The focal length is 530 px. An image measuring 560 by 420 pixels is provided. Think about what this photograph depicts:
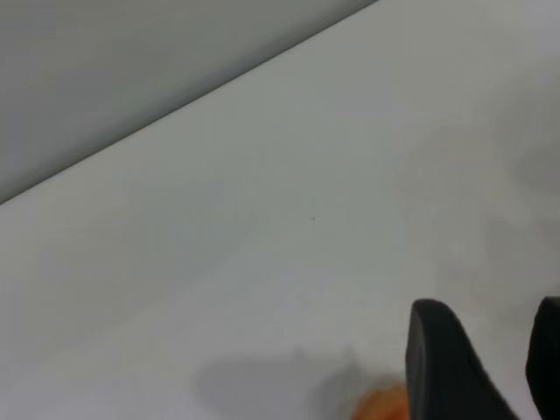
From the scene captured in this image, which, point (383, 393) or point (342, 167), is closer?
point (383, 393)

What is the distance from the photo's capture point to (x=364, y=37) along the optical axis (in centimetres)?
40.8

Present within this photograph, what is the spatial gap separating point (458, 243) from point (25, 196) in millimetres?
291

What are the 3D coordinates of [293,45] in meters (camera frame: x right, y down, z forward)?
(0.006, -0.139, 0.438)

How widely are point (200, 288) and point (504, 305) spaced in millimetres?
189

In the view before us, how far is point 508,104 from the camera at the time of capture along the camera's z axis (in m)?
0.38

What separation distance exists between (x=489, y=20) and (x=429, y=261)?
19.9 cm

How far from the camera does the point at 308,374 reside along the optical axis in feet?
1.05

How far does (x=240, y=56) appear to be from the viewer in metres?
0.41

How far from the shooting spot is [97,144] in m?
0.41

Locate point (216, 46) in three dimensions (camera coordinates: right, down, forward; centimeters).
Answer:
(-5.0, -12.3, 39.0)

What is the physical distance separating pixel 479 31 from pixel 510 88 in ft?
0.17

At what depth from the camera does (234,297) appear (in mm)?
339

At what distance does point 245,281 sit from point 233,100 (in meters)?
0.14

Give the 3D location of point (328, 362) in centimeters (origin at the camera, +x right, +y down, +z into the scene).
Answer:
(2.6, 8.8, 32.3)

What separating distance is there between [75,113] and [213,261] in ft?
0.45

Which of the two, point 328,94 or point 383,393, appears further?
point 328,94

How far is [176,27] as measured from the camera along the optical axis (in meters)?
0.35

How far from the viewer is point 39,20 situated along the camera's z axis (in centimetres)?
29.2

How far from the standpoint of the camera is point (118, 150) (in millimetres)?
379

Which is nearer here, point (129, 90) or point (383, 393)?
point (383, 393)
